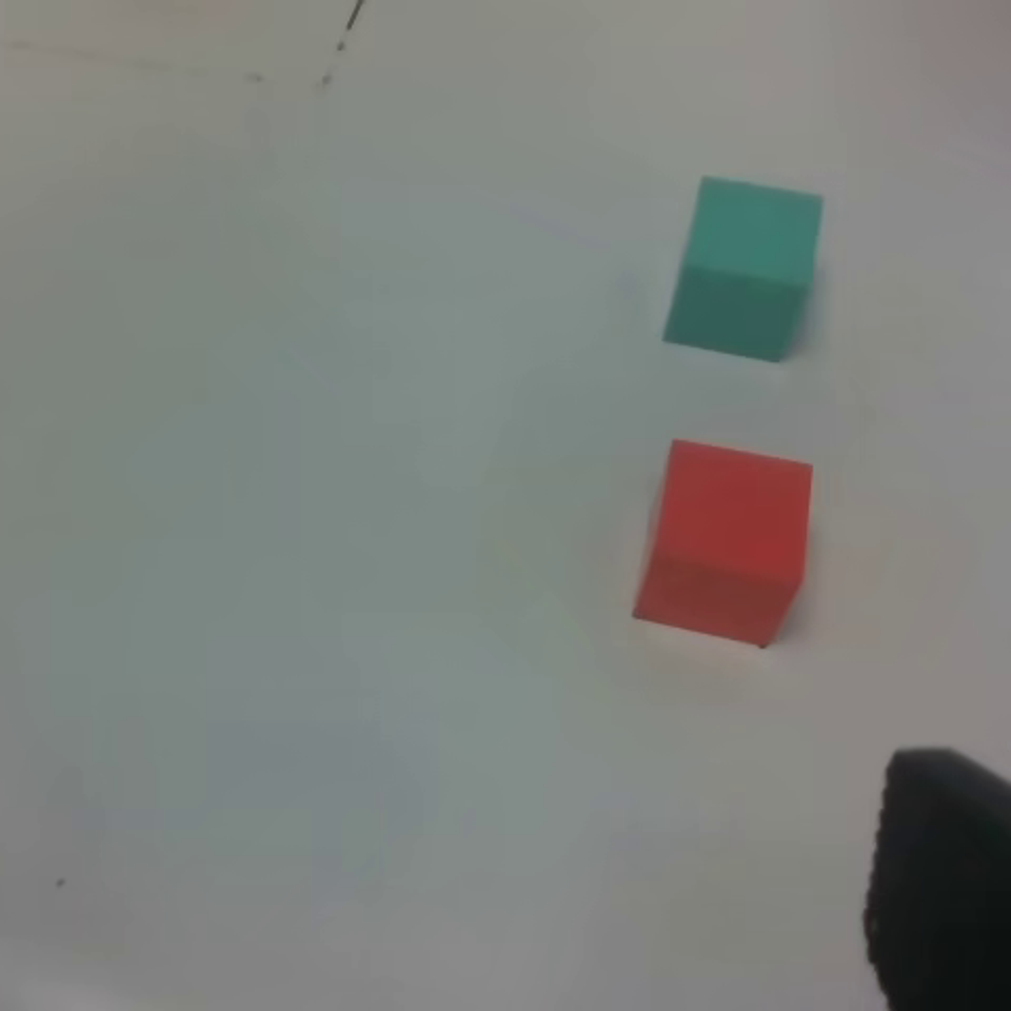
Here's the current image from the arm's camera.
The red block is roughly 4 cm across.
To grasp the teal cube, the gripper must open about 4 cm.
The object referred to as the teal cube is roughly 6 cm long.
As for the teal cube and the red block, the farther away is the teal cube.
